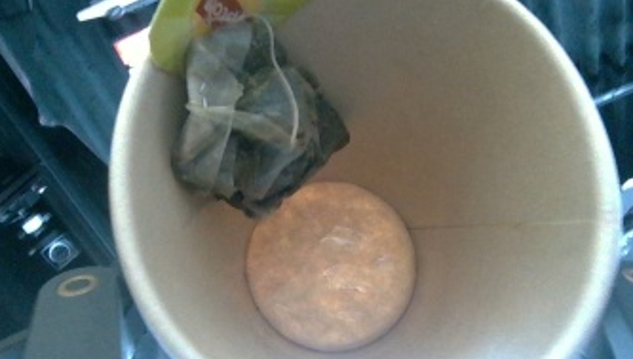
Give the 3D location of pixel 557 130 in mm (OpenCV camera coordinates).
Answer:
(46, -9, 79)

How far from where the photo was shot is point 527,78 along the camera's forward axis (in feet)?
0.27

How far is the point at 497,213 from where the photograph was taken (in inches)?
3.76

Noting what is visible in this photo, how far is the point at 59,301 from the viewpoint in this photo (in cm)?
6.4

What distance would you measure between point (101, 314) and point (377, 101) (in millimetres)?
88

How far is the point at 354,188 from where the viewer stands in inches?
6.42

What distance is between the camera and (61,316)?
6.1cm

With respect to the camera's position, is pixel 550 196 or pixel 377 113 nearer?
pixel 550 196

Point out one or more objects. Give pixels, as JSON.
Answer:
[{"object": "paper cup", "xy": [468, 130]}, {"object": "wet tea bag", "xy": [253, 130]}]

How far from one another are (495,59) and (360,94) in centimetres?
4.0

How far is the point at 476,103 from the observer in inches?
3.70

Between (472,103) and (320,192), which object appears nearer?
(472,103)

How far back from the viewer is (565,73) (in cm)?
7.6

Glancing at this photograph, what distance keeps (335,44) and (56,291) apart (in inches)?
2.95

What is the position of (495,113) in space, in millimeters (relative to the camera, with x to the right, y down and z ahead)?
(39, -15, 91)

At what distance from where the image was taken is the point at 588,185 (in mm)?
74

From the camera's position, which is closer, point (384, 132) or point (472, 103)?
point (472, 103)
